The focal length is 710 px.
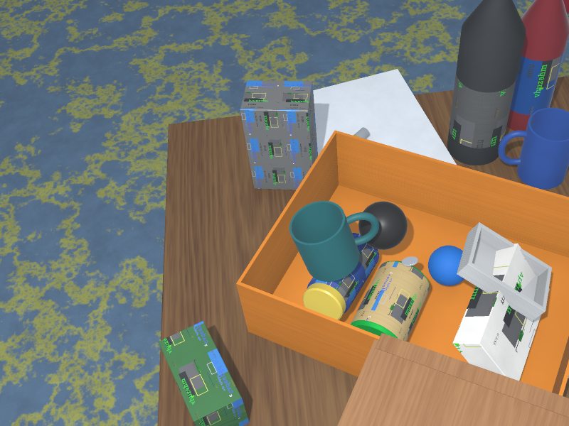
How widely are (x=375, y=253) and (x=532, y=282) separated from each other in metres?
0.211

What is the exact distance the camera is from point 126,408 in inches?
72.34

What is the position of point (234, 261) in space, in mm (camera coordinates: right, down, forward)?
(-76, 74, 1075)

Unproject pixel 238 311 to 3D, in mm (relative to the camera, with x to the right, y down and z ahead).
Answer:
(-66, 141, 1018)

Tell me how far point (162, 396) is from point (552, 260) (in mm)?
578

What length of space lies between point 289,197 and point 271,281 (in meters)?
0.189

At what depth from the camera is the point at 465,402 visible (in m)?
0.567

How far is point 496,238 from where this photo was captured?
3.053 ft

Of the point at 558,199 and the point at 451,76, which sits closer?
the point at 558,199

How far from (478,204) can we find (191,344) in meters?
0.454

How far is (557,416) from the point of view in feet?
1.816

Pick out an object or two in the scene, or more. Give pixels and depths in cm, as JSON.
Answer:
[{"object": "ball", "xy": [387, 225], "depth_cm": 94.7}, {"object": "box", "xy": [203, 378], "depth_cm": 87.3}, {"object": "can", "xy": [392, 300], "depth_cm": 91.6}]

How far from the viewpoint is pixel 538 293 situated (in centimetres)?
91.6

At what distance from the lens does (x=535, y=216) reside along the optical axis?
99.2 centimetres

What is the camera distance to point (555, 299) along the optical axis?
980mm

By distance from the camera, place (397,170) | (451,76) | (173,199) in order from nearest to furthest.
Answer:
(397,170) < (173,199) < (451,76)

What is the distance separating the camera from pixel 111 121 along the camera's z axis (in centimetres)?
255.2

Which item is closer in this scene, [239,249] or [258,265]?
[258,265]
